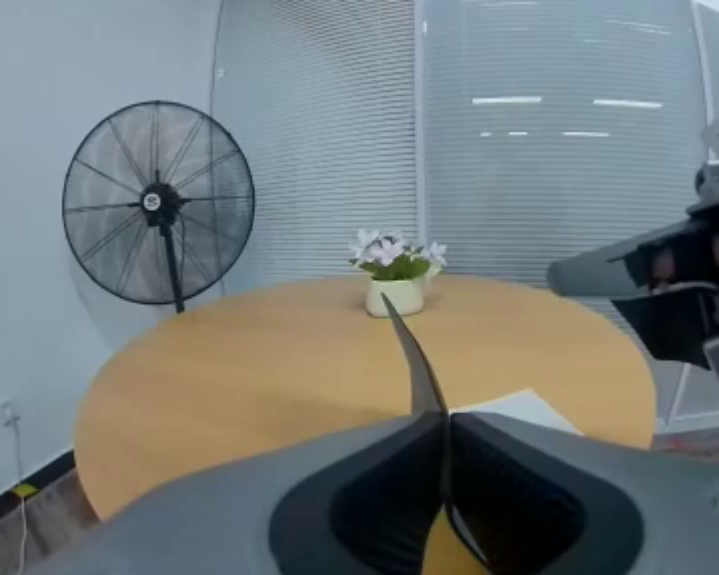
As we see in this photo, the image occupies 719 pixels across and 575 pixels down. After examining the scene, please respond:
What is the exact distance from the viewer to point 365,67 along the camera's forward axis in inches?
40.29

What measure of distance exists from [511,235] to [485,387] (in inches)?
30.62

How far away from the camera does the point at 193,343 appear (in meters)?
0.573

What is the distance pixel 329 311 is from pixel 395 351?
26.2cm

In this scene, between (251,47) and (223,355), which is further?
(251,47)

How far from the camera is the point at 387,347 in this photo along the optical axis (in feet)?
1.624

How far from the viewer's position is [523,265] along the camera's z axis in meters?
0.962

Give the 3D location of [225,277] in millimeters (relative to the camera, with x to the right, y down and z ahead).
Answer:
(-692, -45, 1576)

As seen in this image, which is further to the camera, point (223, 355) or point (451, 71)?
point (451, 71)

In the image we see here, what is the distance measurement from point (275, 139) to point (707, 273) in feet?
4.739

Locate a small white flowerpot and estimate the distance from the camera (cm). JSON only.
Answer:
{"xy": [393, 285], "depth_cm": 62.2}

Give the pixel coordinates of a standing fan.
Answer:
(161, 201)

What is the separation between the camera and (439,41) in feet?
2.901

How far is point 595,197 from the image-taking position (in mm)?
793

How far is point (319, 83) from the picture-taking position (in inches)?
44.03

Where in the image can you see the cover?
(411, 357)

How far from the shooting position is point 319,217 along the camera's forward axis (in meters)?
1.255

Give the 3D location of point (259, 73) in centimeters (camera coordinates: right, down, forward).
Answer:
(-50.9, -95.4, 122.7)

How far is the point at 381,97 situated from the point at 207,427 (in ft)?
3.740
